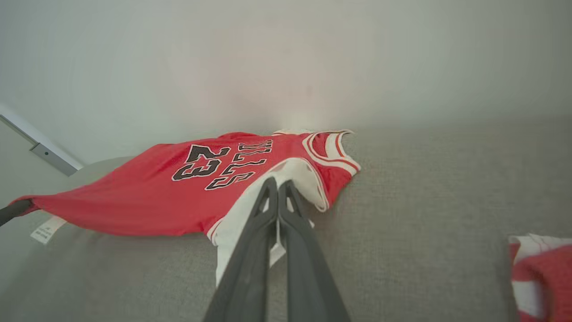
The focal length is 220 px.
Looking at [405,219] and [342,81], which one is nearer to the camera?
[405,219]

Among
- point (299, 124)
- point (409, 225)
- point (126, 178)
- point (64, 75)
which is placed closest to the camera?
point (409, 225)

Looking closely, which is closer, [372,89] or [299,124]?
[372,89]

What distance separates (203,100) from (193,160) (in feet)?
0.598

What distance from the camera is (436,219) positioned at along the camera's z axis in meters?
0.180

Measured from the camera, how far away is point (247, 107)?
1.493 feet

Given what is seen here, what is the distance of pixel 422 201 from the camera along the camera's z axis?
0.642 feet

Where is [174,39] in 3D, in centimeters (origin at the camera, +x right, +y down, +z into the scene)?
(-19.6, -21.3, 38.4)

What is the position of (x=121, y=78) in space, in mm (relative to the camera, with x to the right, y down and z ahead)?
(-374, -184, 492)

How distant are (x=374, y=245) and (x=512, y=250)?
0.310ft

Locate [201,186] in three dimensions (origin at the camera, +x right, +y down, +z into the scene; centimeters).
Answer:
(-11.0, 3.6, 28.8)

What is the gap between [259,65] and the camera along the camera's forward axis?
378mm

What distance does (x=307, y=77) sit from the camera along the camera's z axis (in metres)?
0.372

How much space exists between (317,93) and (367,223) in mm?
260

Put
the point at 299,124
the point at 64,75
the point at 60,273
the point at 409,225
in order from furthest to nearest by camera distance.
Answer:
the point at 64,75, the point at 299,124, the point at 60,273, the point at 409,225

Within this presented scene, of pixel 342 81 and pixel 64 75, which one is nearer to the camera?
pixel 342 81

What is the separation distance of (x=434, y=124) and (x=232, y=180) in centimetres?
34.7

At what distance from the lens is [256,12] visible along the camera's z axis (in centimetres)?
31.7

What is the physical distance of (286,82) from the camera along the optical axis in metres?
0.388

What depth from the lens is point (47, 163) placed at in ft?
2.609

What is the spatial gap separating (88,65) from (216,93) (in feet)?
1.081

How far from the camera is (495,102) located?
12.42 inches

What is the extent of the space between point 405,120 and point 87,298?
0.502 metres
